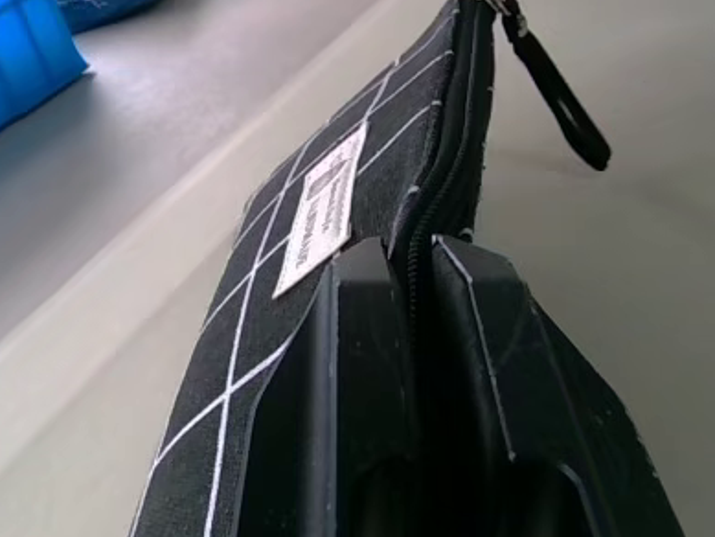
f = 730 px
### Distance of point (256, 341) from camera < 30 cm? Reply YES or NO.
YES

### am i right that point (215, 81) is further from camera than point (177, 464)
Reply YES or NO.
YES

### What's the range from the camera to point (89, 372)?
About 23.7 cm

